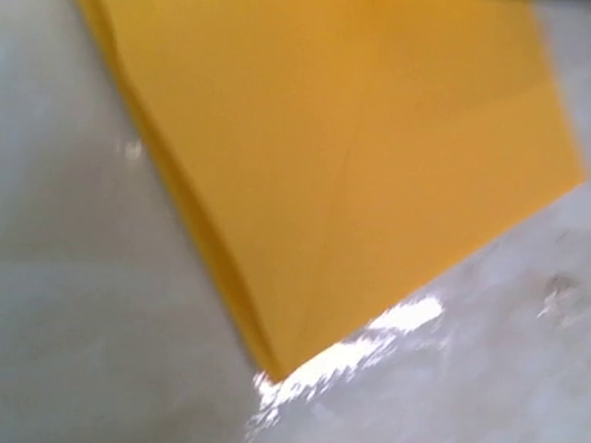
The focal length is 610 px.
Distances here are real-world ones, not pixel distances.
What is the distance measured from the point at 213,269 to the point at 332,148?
0.03m

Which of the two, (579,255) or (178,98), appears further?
(579,255)

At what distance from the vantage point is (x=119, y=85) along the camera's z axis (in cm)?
11.0

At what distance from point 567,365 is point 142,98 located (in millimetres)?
122

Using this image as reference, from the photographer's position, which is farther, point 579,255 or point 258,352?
point 579,255

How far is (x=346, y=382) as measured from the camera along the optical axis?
12.9 cm

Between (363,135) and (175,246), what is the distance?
0.04 m

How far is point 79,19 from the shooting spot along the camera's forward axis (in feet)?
0.35

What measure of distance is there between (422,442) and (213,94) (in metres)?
0.09

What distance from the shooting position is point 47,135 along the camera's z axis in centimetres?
10.7

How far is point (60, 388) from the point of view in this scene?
0.358 feet

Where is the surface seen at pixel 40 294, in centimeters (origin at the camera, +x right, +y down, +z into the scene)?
(-4.3, 1.3, 10.7)

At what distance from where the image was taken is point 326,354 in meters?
0.13

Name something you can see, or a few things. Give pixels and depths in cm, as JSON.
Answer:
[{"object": "sheet", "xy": [349, 128], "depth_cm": 12.6}]

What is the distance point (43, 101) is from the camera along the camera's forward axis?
0.11 m

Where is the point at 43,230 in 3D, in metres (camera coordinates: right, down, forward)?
(-0.042, 0.002, 0.107)

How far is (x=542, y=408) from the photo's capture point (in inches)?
5.91
